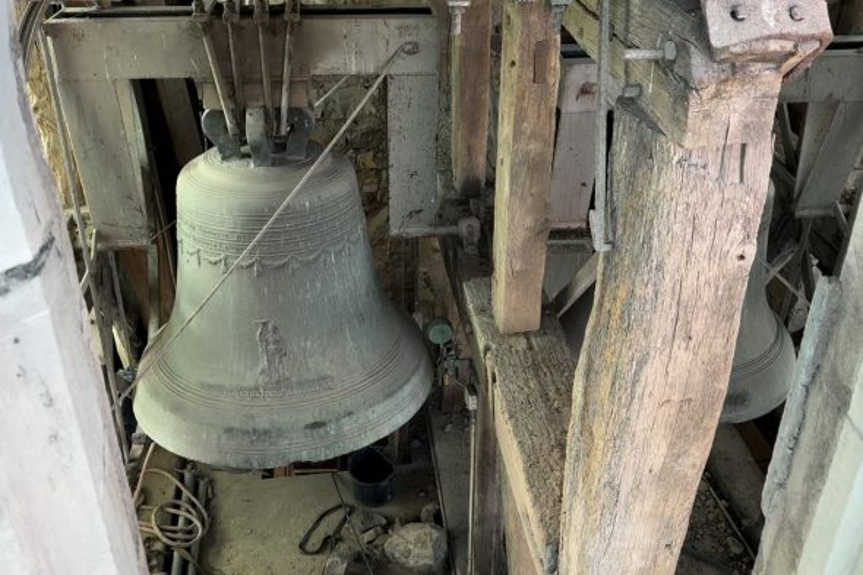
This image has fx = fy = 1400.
the decorative relief figure on bell seen at (271, 353) depth (from camera) (m) = 4.83
the wooden support block seen at (528, 416) observed depth (m) = 4.67
estimated 3D distance, the iron rod seen at (218, 81) to the wooden support block seen at (528, 416) (m) = 1.50
depth at the wooden plank seen at (657, 344) (m) = 3.55
